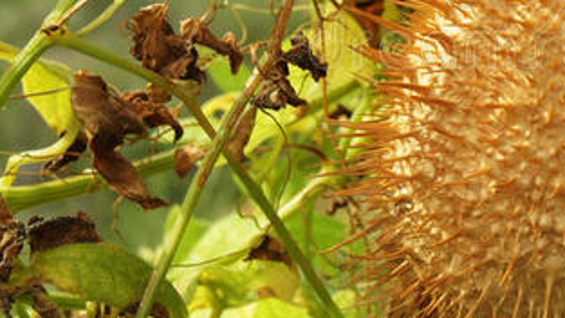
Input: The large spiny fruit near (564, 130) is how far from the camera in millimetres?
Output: around 271 mm
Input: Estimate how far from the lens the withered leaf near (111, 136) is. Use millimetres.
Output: around 290 mm
